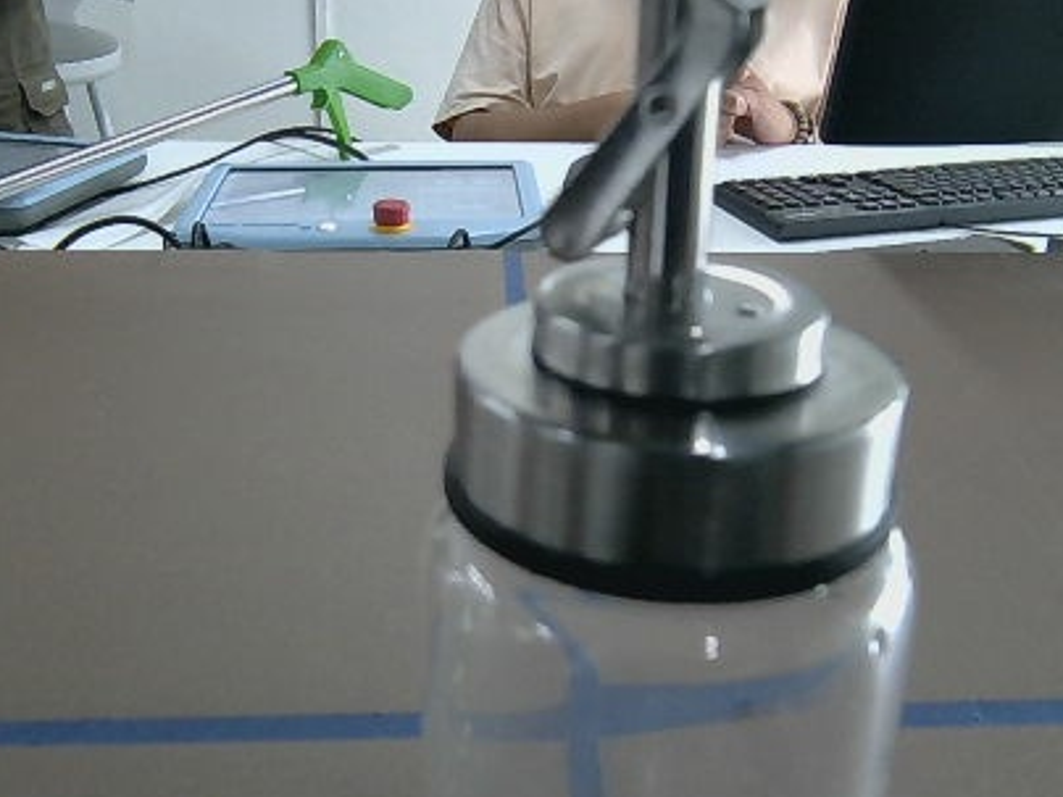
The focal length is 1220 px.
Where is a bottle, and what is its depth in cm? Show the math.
Pixel: (669, 585)
Edge pixels: (446, 476), (893, 492)
Size in the image = √((893 - 446)² + (492 - 476)²) = 447 px
Physical size ≈ 4.9 cm
Depth = focal length × physical size / size in the image = 1220 × 4.9 / 447 = 13.4 cm
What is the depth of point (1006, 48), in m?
0.784
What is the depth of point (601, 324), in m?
0.128
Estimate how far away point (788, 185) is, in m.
1.151
